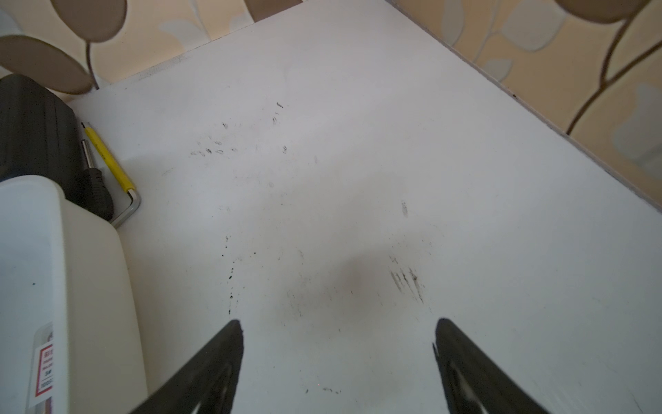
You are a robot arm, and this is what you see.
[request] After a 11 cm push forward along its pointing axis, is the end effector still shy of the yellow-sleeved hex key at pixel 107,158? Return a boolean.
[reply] True
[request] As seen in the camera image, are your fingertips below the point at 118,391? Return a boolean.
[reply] False.
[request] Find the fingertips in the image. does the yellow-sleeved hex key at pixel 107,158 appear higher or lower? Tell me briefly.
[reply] In the image, the yellow-sleeved hex key at pixel 107,158 appears higher than the fingertips.
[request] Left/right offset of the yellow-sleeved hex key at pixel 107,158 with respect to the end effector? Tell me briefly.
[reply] It's 27.5 cm left.
